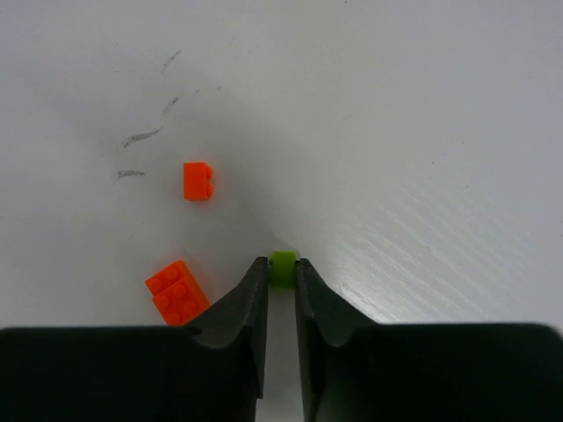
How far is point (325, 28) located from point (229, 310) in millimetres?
138

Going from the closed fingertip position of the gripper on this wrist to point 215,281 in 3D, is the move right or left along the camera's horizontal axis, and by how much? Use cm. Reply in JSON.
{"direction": "left", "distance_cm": 2.8}

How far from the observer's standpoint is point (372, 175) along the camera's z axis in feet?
0.510

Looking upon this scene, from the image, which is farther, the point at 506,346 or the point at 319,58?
the point at 319,58

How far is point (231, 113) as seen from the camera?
0.515ft

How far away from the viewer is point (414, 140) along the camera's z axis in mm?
157

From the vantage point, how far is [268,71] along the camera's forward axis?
159mm

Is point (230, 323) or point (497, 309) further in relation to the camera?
point (497, 309)

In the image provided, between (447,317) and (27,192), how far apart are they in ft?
0.635

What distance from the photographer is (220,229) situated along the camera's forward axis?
152 millimetres

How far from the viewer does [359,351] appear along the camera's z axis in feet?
0.128

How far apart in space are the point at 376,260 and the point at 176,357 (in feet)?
0.420

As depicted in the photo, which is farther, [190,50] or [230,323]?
[190,50]

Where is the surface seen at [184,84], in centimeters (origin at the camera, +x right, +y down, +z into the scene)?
(-4.8, -6.0, 15.8)

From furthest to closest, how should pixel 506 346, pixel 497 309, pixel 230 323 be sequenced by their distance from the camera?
pixel 497 309 → pixel 230 323 → pixel 506 346

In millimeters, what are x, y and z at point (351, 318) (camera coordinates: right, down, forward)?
(15, 25, 82)

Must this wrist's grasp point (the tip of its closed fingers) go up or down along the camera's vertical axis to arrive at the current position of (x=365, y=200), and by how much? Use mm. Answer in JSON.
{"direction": "up", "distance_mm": 28}

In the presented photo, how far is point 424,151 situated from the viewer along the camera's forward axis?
0.514 feet

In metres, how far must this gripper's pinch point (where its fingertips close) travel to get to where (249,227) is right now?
0.022

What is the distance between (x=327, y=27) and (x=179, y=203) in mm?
107

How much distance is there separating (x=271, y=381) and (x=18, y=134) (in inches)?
6.19

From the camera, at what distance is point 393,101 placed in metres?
0.159

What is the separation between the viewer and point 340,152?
156 millimetres

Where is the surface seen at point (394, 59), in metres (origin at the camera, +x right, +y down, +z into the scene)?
(0.050, -0.073, 0.160)

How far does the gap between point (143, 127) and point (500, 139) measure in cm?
16.3

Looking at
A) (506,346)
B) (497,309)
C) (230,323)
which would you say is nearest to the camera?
(506,346)

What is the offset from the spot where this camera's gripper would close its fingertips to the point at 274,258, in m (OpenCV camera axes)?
(-0.003, -0.003, 0.000)
